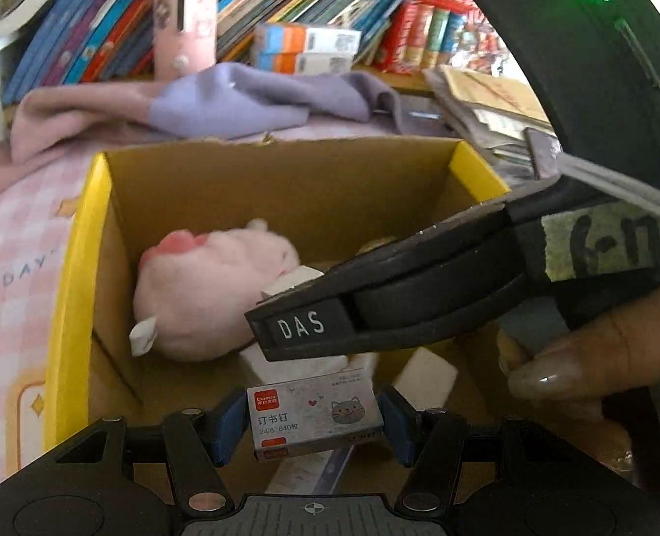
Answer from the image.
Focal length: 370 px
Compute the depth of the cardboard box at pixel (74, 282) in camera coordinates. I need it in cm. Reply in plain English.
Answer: I'd say 11.3cm.
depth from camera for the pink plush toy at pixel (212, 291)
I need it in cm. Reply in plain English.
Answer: It's roughly 17.6cm from the lens.
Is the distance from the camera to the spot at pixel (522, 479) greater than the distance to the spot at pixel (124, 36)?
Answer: no
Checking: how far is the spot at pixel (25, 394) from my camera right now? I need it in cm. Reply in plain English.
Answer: Roughly 17.2cm from the viewpoint.
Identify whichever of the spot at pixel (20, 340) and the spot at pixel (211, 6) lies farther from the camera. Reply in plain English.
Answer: The spot at pixel (211, 6) sits farther back.
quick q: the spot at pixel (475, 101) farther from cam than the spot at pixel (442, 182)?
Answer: yes
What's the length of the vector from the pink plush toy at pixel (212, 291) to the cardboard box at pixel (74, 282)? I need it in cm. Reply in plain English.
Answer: About 7.3cm.
